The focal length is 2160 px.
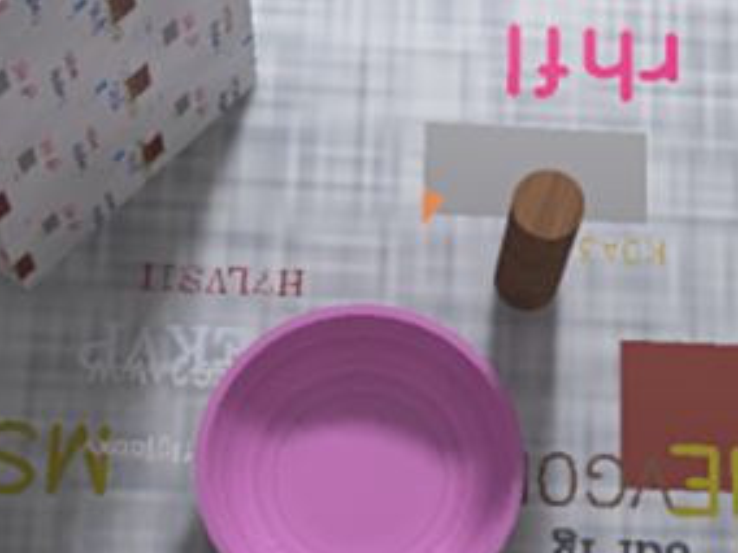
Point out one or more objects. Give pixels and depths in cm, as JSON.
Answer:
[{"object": "cylinder", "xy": [539, 240], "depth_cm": 57.7}]

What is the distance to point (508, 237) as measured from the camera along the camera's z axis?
59.6cm

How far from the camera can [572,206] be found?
577 mm

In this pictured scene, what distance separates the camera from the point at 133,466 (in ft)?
2.05

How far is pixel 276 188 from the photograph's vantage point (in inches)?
25.58

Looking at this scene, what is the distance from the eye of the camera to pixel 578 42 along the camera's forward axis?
2.185ft

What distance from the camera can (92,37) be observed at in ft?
1.76
